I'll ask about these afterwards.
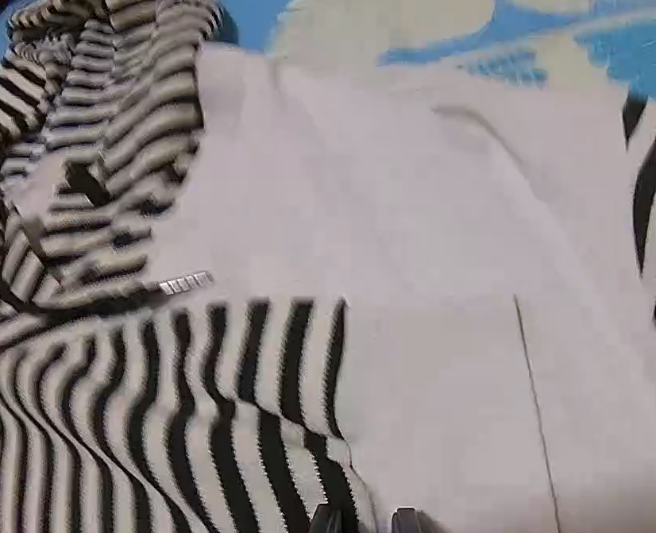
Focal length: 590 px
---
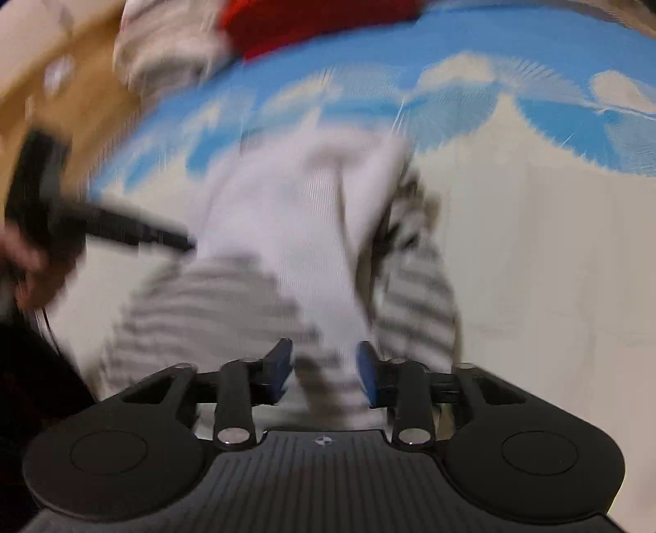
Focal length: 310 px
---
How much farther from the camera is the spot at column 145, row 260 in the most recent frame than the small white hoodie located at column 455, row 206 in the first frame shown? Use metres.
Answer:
0.201 m
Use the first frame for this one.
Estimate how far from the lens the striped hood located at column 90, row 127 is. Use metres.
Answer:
0.320 m
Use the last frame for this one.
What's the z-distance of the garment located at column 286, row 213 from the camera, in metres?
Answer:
0.186 m
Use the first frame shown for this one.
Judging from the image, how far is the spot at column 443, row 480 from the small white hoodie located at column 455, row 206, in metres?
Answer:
0.095 m
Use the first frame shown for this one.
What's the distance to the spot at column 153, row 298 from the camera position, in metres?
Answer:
0.233 m
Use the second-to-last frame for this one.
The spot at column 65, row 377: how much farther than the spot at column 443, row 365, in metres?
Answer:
0.049 m
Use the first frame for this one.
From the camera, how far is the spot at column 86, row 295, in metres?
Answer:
0.248 m
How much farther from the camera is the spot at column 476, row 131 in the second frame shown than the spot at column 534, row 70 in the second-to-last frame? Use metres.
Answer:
0.056 m
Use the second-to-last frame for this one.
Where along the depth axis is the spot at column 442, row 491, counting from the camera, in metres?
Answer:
0.160 m
